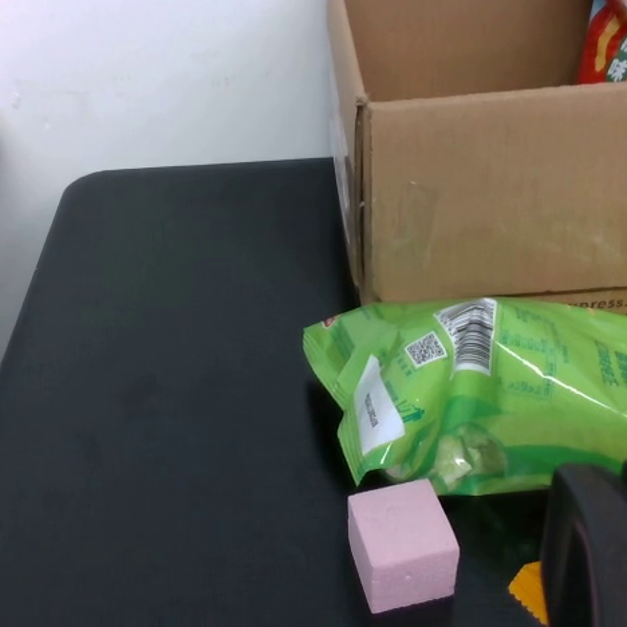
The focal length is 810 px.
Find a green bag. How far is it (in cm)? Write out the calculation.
Position in the image: (511, 393)
Opposite edges: (509, 299), (521, 490)
Apparent span = √((521 - 509)² + (490 - 299)²) = 191 px
Physical span ≈ 8.3 cm
Depth = focal length × physical span / apparent span = 810 × 8.3 / 191 = 35.2 cm
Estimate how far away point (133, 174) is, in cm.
60.6
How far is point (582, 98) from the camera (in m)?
0.35
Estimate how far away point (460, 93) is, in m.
0.58
